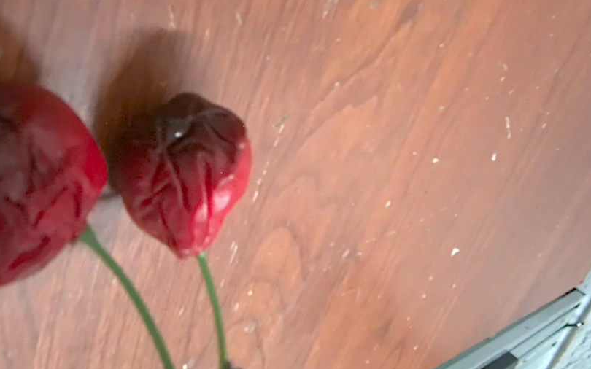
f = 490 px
Which of these is closer to the viewer: the surface at (117, 133) or the surface at (515, 306)?
Answer: The surface at (117, 133).
I want to know how far the surface at (167, 223) is from the surface at (515, 306). Answer in centimetres.
Answer: 44.4 cm.
Give the depth of the surface at (167, 223) relative to the camera. Answer in centimetres.
Answer: 9.7 cm.
Need depth of the surface at (42, 303) from the camera. Answer in centimetres.
Answer: 10.9 cm.
Check which of the surface at (206, 91) and the surface at (63, 231) is farther from the camera.
Answer: The surface at (206, 91).
